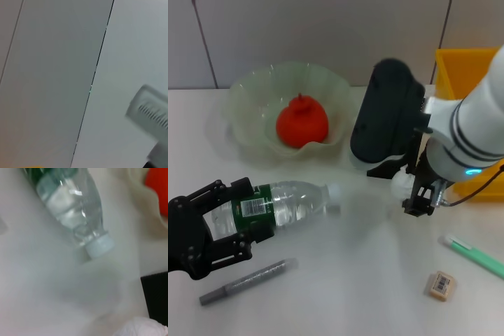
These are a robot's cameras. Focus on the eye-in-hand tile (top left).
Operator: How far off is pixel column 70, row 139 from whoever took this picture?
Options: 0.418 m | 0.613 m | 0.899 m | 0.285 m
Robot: 0.899 m
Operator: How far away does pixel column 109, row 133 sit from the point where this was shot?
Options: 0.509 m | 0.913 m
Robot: 0.913 m
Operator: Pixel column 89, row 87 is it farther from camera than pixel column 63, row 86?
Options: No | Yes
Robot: Yes
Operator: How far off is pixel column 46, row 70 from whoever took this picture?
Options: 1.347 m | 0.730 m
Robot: 0.730 m
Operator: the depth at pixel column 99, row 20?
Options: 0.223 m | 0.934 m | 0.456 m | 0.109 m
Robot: 0.934 m
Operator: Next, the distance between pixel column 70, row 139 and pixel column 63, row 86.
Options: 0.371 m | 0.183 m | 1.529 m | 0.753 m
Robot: 0.183 m
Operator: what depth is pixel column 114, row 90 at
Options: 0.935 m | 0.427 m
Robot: 0.935 m
